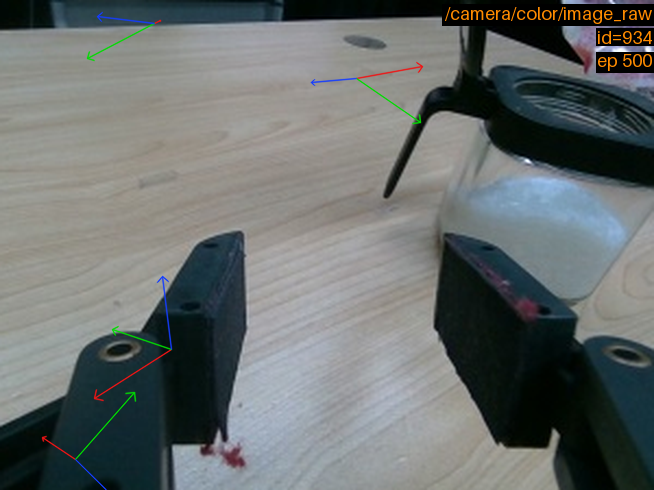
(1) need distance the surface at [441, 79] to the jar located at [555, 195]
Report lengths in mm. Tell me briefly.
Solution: Straight line: 315mm.
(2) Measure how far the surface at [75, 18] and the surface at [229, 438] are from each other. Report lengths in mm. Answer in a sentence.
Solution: They're about 1630mm apart.
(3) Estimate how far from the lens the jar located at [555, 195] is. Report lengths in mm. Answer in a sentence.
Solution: I'd say 194mm.
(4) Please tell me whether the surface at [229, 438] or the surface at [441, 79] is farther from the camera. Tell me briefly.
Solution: The surface at [441, 79], I'd say.
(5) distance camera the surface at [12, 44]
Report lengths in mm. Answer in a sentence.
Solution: It's about 365mm away.
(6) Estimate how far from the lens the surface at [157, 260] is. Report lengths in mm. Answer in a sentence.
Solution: The depth is 203mm.
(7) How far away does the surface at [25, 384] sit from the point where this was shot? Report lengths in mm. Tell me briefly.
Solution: About 147mm.
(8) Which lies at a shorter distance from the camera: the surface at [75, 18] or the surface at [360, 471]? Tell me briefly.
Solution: The surface at [360, 471], I think.
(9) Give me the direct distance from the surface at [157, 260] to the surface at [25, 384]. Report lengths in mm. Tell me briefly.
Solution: Looks like 72mm.
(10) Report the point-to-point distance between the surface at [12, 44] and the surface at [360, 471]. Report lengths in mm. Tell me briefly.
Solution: ~415mm
